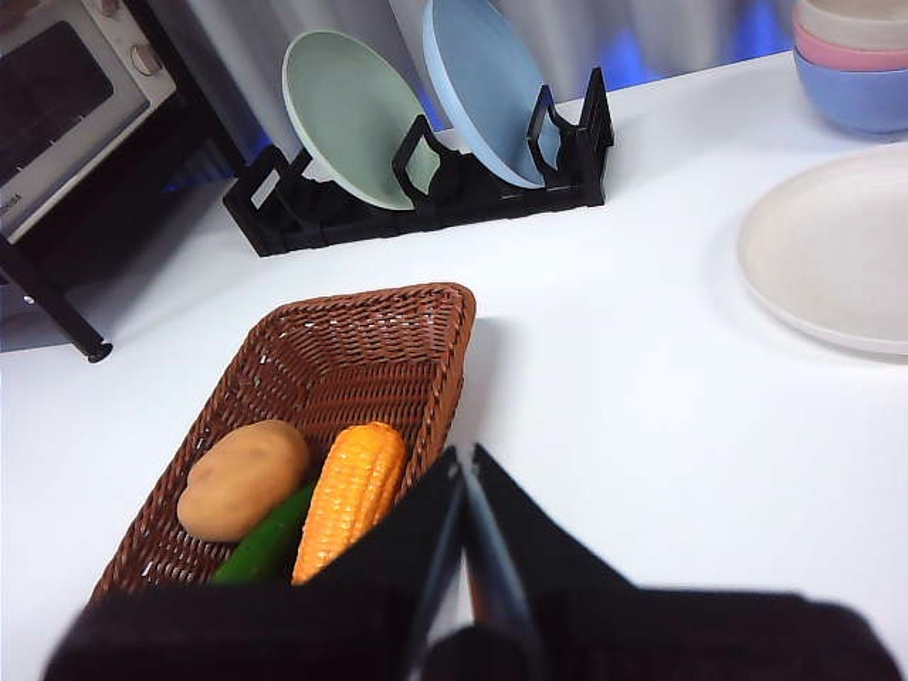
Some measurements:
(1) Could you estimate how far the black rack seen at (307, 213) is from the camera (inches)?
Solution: 28.9 in.
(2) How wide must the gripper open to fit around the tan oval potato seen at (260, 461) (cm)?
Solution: 5.7 cm.
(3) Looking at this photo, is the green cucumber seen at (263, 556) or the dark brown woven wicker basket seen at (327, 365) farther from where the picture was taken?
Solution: The dark brown woven wicker basket.
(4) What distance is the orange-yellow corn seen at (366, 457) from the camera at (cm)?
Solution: 37.2 cm.
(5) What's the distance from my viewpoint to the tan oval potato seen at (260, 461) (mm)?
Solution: 406 mm.
